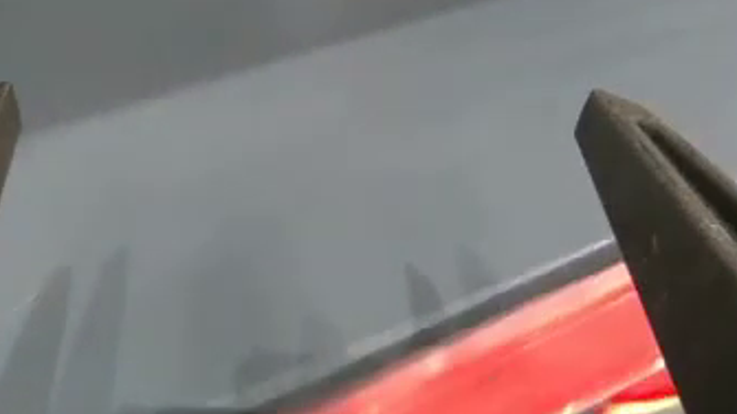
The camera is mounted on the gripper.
depth to pixel 262,379: 223 millimetres
camera range to pixel 425,128: 288 millimetres
sensor-to-pixel 540,155 distance: 286 millimetres
d(pixel 42,404, pixel 425,128): 170 millimetres
camera distance difference pixel 309,1 vs pixel 687,289: 220 millimetres
